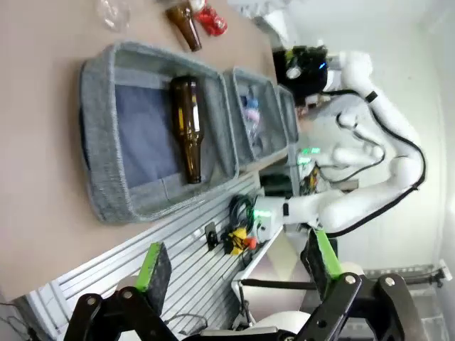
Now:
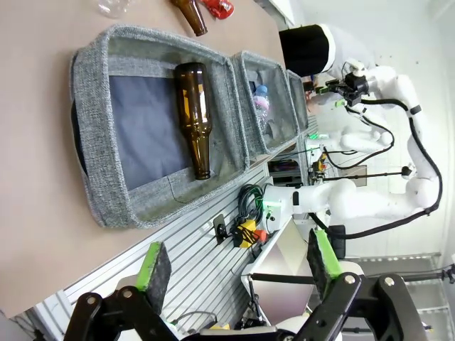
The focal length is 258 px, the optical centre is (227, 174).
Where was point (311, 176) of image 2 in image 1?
[302, 190]
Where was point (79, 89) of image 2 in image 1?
[86, 94]
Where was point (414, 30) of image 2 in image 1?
[407, 46]
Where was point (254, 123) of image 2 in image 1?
[244, 133]
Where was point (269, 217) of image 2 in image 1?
[260, 227]
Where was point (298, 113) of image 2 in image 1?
[288, 126]
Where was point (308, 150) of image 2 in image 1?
[299, 165]
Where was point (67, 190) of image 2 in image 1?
[72, 185]
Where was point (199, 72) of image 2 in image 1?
[193, 85]
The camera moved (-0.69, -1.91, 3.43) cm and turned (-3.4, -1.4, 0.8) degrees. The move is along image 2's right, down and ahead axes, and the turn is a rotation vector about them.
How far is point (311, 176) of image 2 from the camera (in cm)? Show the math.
In image 1: (302, 190)
Lens distortion: small
Corrected for the turn = (302, 190) rotated by (3.4, 1.4, -0.8) degrees = (309, 174)
Shift in x = 309 - 311 = -2 px, too small to triangulate
Estimated depth ≈ 219.3 cm
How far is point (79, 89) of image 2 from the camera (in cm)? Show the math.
In image 1: (86, 94)
Lens distortion: too large to triangulate
Estimated depth ≈ 22.5 cm
